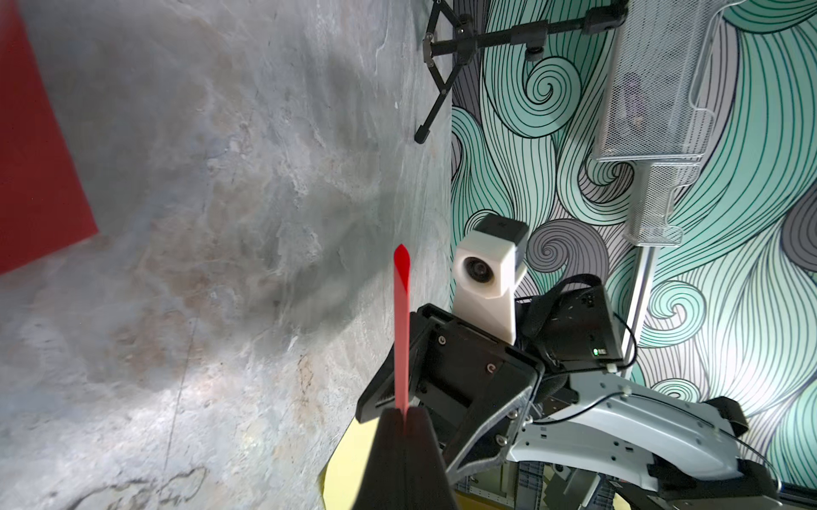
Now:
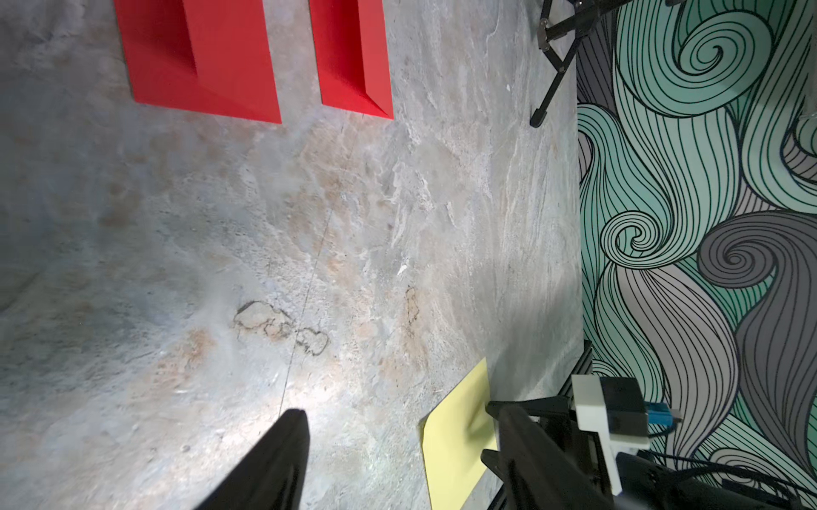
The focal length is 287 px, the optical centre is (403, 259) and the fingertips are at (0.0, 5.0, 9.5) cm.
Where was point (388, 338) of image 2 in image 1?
[281, 422]
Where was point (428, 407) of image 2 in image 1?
[325, 458]
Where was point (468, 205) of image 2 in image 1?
[360, 242]
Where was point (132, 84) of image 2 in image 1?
out of view
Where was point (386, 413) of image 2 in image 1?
[282, 496]
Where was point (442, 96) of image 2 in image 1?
[330, 131]
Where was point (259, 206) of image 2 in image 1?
[74, 368]
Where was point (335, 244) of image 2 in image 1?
[205, 357]
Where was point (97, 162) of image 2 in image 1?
out of view
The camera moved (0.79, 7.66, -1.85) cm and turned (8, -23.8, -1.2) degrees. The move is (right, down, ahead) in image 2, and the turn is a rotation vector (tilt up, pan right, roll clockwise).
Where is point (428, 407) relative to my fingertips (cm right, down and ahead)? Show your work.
In image 1: (325, 458)
Lens distortion: small
Without the rotation = (325, 458) rotated by (-8, 23.8, 1.2) degrees = (440, 516)
Shift in y = 516 - 407 = 109 px
Pixels from centre = 516 - 259 = 257 px
Depth = (focal length * move down - pixels from centre * move ahead) / shift = (287 * 7.66 - 257 * (-1.85)) / 109 = (2198.42 - (-475.45)) / 109 = 2673.87 / 109 = 24.5 cm
Right of the camera: about 2.2 cm
Down from the camera: about 11.9 cm
From the fingertips = (right, down, depth) - fingertips = (2.2, 11.9, 24.5) - (0.0, 5.0, 9.5) = (2.2, 6.9, 15.0) cm
Between the fingers? no
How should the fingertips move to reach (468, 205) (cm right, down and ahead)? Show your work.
In image 1: (360, 242)
Lens distortion: small
Without the rotation = (360, 242) rotated by (-8, 23.8, 1.2) degrees = (482, 283)
Shift in y = 283 - 205 = 78 px
Pixels from centre = 283 - 259 = 24 px
Depth = (focal length * move down - pixels from centre * move ahead) / shift = (287 * 7.66 - 24 * (-1.85)) / 78 = (2198.42 - (-44.4)) / 78 = 2242.82 / 78 = 28.8 cm
Right of the camera: about 6.6 cm
Down from the camera: about -5.1 cm
From the fingertips = (right, down, depth) - fingertips = (6.6, -5.1, 28.8) - (0.0, 5.0, 9.5) = (6.6, -10.1, 19.3) cm
Between the fingers? no
